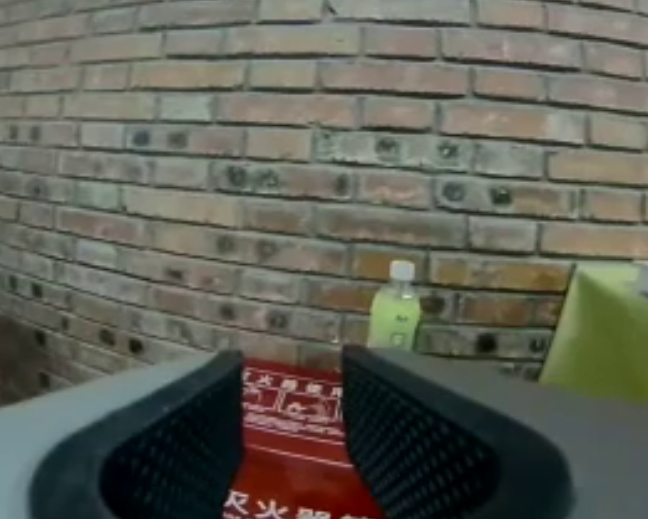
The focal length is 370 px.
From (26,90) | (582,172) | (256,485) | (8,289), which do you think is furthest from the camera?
(8,289)

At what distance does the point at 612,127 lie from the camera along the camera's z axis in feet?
1.641

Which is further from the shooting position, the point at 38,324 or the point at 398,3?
the point at 38,324

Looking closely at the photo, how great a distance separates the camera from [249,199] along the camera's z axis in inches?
23.45

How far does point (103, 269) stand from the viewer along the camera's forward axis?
0.664 m

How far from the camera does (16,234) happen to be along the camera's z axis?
68.4 cm

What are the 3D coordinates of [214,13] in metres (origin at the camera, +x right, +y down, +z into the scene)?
(-0.183, -0.417, 0.529)

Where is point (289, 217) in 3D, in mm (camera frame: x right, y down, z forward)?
(-55, -66, 594)

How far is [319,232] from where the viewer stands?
0.593m

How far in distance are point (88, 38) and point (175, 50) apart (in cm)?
21.7

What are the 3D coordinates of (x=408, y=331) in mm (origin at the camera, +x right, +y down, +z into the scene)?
(108, 94, 491)

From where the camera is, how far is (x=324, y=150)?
22.21 inches

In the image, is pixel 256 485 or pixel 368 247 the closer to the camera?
pixel 256 485

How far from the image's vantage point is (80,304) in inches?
27.22

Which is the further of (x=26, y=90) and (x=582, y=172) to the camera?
(x=26, y=90)

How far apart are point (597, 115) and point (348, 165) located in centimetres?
40.7

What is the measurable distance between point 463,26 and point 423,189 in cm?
26.7

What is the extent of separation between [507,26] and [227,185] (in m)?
0.523

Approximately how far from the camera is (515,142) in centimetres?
52.7

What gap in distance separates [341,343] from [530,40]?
57.1 cm

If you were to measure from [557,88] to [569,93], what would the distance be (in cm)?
2.2

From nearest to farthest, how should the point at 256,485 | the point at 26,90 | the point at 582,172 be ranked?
the point at 256,485 < the point at 582,172 < the point at 26,90

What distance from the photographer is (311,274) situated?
61.1 cm
